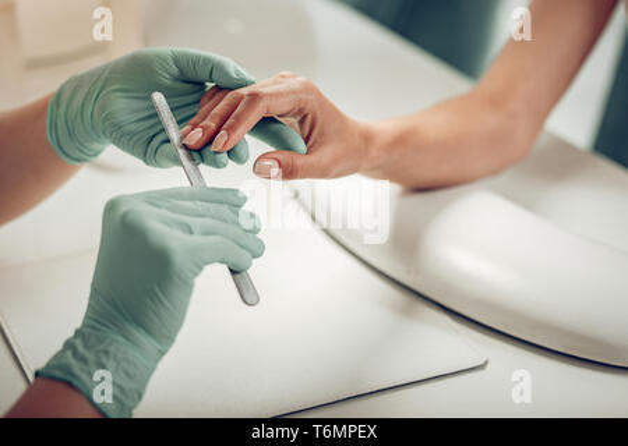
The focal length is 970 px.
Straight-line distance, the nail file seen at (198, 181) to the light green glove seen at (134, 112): 4.0 inches.
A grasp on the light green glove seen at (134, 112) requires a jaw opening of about 3.5 inches.
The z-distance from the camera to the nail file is 27.7 inches.
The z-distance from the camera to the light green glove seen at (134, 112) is 30.1 inches.
